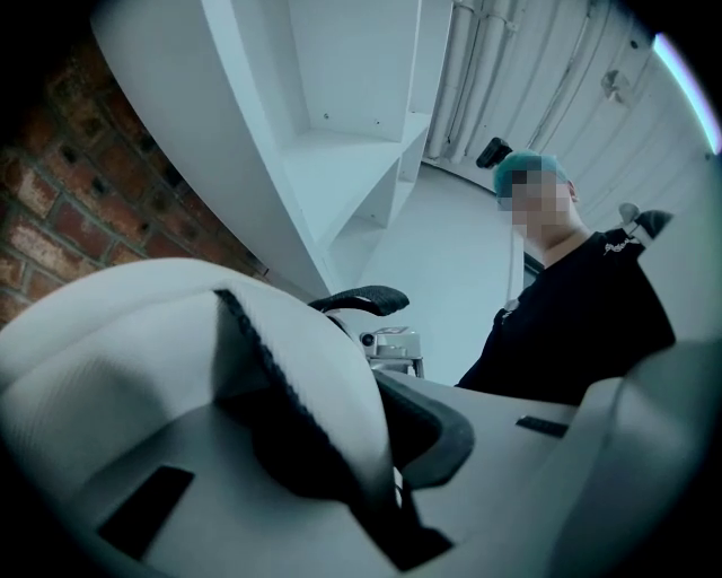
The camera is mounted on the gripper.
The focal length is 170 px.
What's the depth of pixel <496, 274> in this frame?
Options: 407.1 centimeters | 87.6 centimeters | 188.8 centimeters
87.6 centimeters
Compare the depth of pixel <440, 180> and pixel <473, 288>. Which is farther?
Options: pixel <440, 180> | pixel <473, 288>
pixel <440, 180>
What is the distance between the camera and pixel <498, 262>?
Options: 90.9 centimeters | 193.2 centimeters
90.9 centimeters
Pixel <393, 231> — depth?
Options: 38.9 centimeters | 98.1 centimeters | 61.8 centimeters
98.1 centimeters
